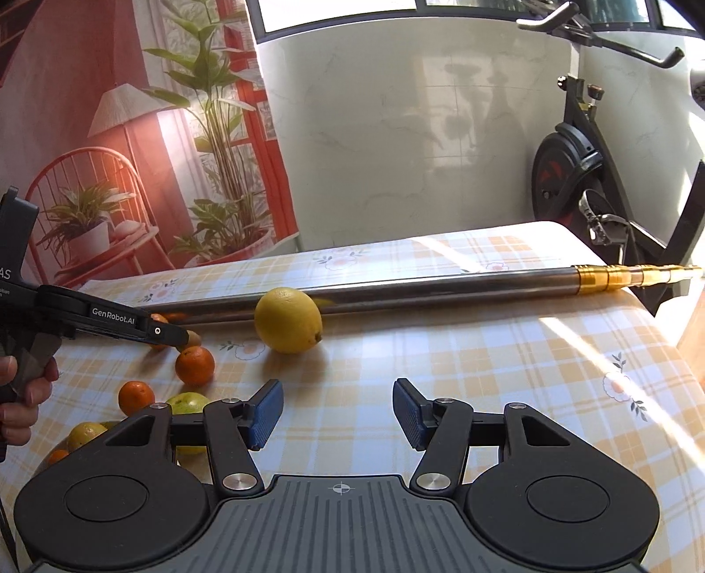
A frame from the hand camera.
Side to side, the width of the large lemon located at (287,319) is about 0.059 m.
Of the long metal pole located at (586,279) and the green apple located at (189,403), the more distant from the viewpoint is the long metal pole.
The large lemon located at (287,319) has a depth from the camera of 0.263 m.
The actual distance between the long metal pole located at (586,279) and the green apple located at (189,403) is close to 0.368 m.
